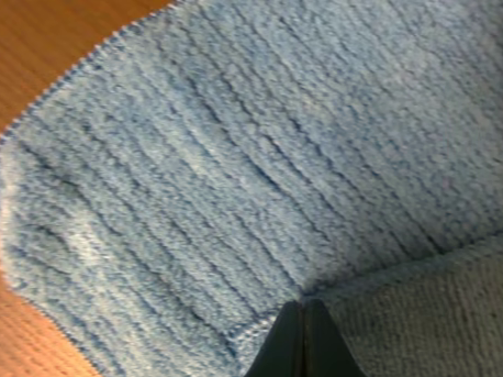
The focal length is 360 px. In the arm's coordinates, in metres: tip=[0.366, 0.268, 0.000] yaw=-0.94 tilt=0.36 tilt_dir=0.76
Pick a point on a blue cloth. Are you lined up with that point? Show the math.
Blue cloth: pixel (286, 150)
Where the gripper would land: (299, 315)
Error right in the image ≈ -0.004 m
Error up in the image ≈ 0.047 m
Image right, in the arm's axes = (cos(yaw), sin(yaw)) = (cos(-0.94), sin(-0.94)) = (0.590, -0.808)
Image up, in the arm's axes = (-sin(yaw), cos(yaw)) = (0.808, 0.590)
Move = error right · image right + error up · image up = -0.004 · (0.590, -0.808) + 0.047 · (0.808, 0.590) = (0.036, 0.031) m
Target = tip + move = (0.366, 0.268) + (0.036, 0.031) = (0.402, 0.299) m
Length of the move = √(0.036² + 0.031²) = 0.048 m
Lined up (within 0.02 m)? 0.048 ≥ 0.02, so no
